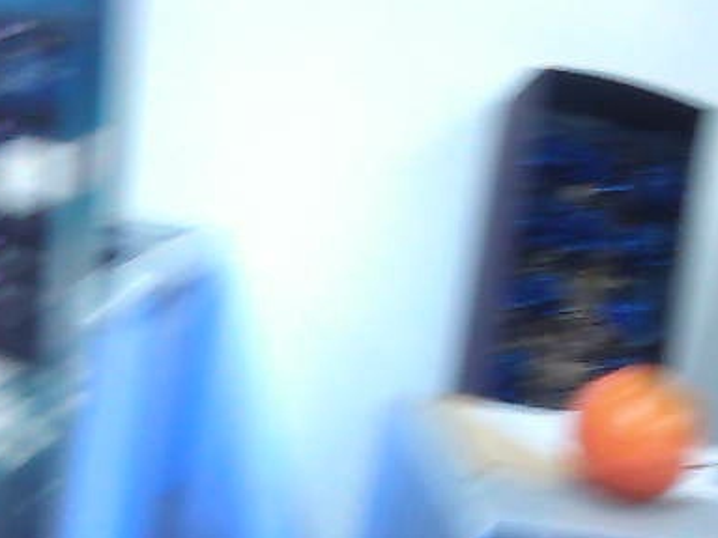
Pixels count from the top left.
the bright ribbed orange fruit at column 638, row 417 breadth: 0.074 m
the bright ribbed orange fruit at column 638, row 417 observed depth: 0.468 m
